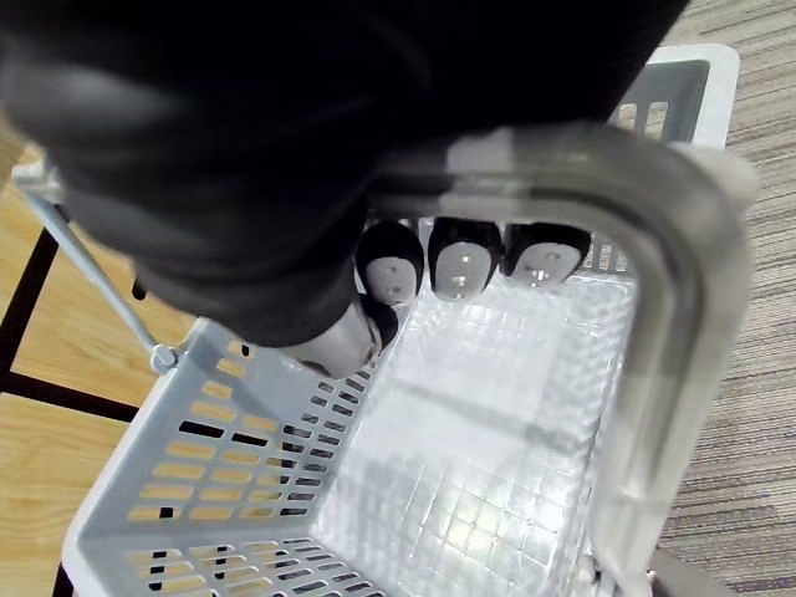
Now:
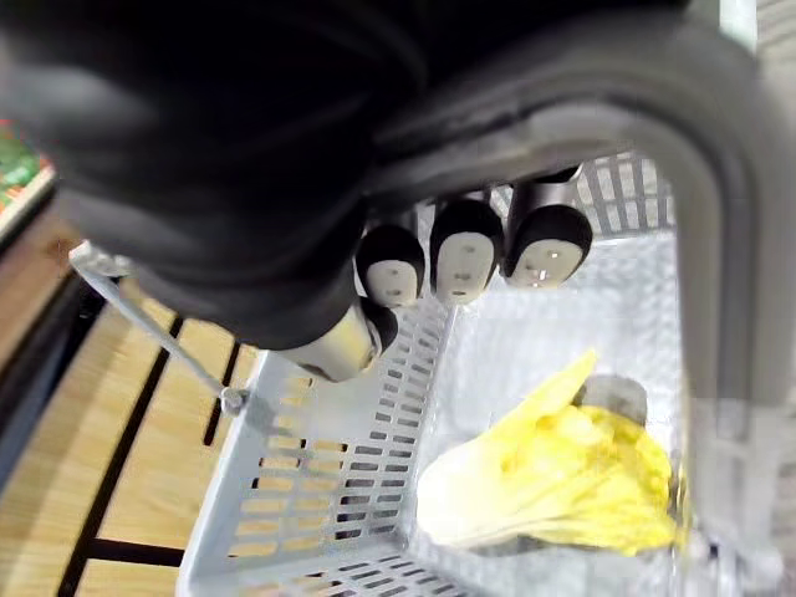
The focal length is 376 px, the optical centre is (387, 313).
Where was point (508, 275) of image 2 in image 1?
on the gripper
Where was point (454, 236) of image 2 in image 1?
moved
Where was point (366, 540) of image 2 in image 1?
hidden
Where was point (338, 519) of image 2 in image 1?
hidden
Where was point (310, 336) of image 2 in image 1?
on the gripper
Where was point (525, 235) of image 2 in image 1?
on the gripper
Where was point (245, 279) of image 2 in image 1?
on the gripper
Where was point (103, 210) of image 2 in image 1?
on the gripper
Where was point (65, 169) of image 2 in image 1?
on the gripper
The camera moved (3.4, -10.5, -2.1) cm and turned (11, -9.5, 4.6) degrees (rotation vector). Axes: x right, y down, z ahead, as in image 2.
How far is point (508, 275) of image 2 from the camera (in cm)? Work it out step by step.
Same point in image 1: it moves with the camera, so can't triangulate
Depth ≈ 10.8 cm
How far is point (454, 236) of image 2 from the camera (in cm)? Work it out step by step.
Same point in image 1: it moved, so can't triangulate
Depth ≈ 9.2 cm
